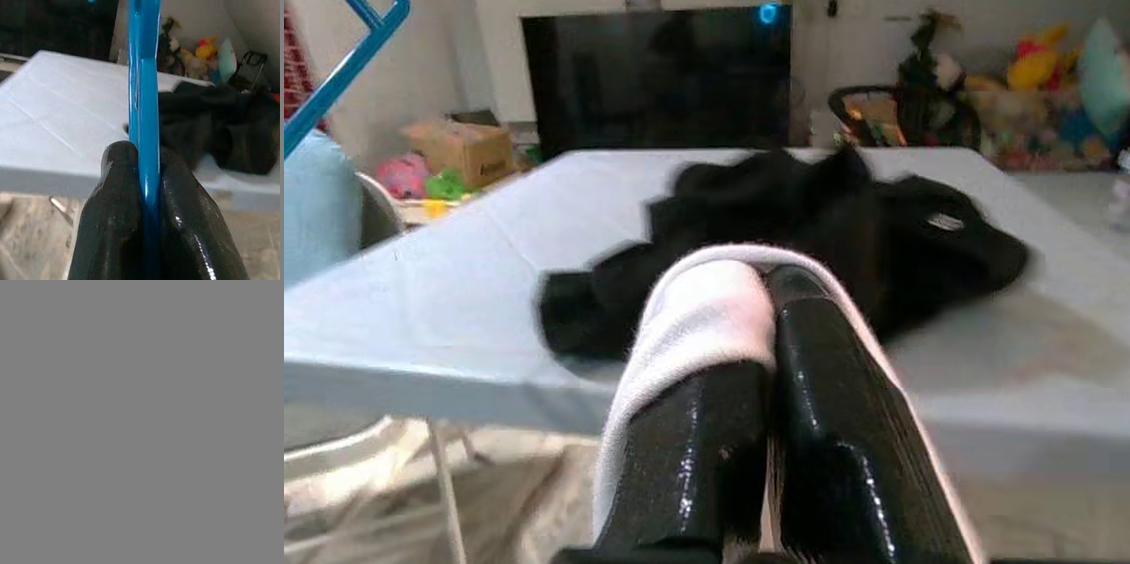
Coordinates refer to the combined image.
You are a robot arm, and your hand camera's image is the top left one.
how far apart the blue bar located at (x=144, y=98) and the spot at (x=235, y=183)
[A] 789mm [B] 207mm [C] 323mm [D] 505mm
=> [C] 323mm
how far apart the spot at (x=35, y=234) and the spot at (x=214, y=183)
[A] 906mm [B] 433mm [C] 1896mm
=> [A] 906mm
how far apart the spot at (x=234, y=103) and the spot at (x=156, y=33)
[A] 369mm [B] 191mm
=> [A] 369mm
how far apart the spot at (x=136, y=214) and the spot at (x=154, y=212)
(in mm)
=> 9mm.
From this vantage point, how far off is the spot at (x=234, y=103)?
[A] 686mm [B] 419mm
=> [B] 419mm
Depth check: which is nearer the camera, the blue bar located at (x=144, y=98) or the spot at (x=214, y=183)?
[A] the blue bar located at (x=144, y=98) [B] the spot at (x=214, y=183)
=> [A] the blue bar located at (x=144, y=98)
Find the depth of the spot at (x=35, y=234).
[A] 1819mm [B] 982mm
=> [B] 982mm
